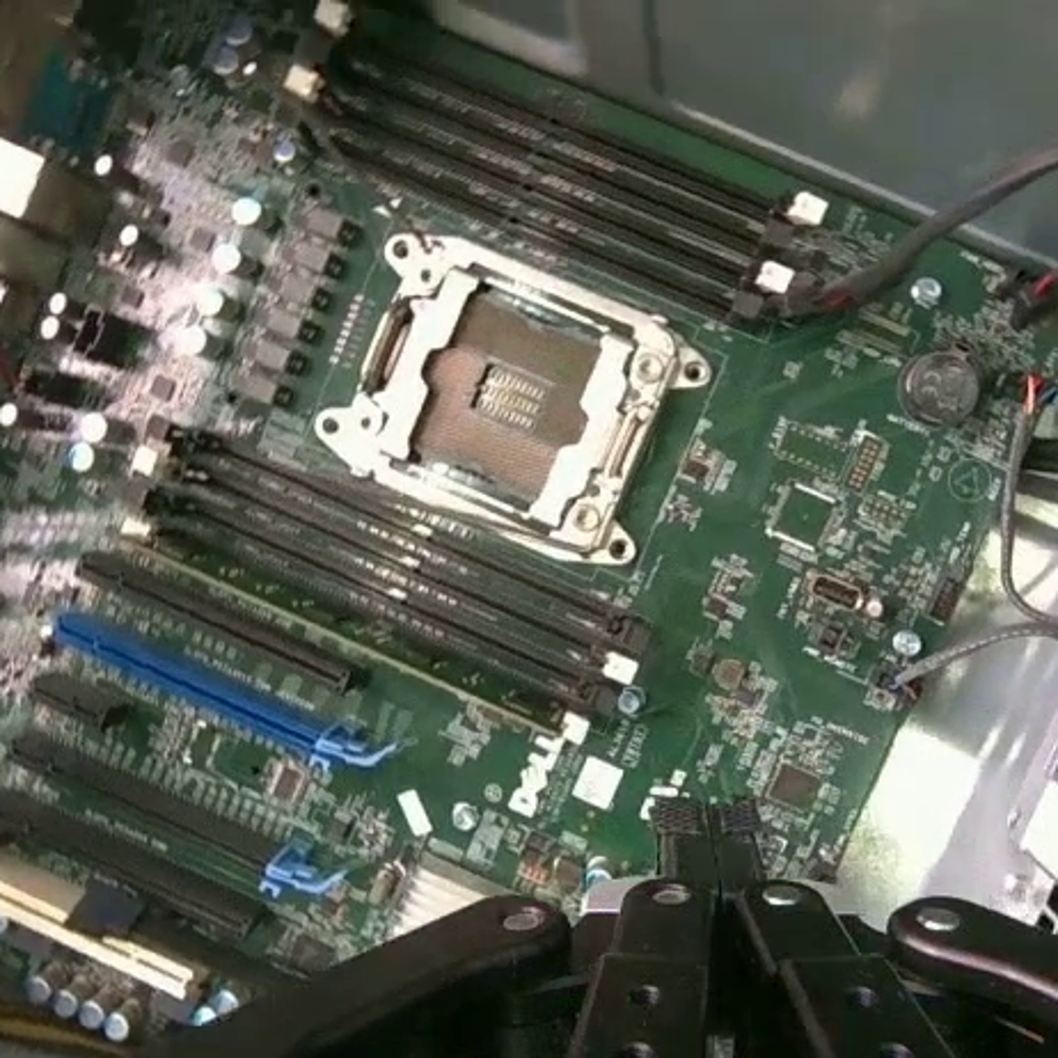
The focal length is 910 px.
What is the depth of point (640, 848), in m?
0.271
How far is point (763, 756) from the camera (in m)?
0.267
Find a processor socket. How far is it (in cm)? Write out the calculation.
Pixel: (504, 411)
Opposite edges: (373, 343), (643, 452)
Size in the image = sqrt((643 - 373)**2 + (452 - 343)**2) = 291 px
Real size ~ 8.6 cm
Distance from the camera = focal length * real size / size in the image = 910 * 8.6 / 291 = 26.9 cm
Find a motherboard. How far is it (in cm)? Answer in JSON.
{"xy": [427, 525], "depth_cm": 26.8}
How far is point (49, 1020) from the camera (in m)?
0.275
